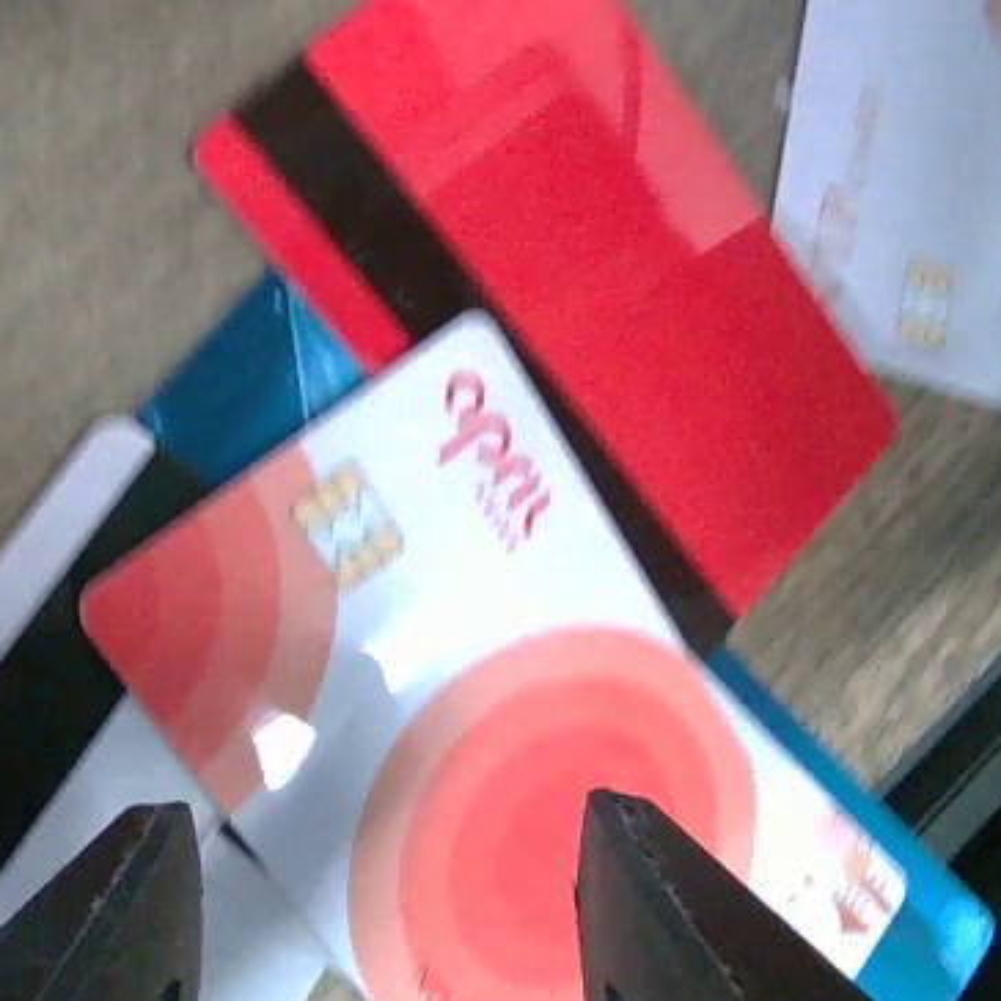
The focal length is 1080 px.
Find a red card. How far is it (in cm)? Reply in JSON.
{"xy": [488, 144], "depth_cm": 12.2}
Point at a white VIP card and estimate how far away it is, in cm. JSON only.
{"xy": [402, 642], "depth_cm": 11.9}
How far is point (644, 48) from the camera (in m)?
0.130
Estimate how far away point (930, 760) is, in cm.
15.0
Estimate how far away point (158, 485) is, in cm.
10.9
